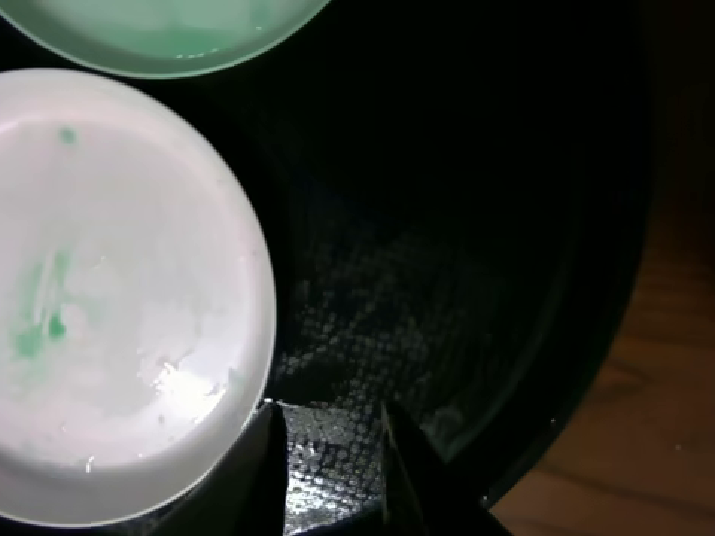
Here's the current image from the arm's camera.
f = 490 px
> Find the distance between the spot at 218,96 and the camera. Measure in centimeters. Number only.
19.2
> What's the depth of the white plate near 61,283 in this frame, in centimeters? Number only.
20.0
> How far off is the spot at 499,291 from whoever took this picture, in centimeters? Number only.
19.9
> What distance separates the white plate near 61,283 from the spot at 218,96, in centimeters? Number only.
10.5
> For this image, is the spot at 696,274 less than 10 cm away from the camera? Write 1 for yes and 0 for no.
0
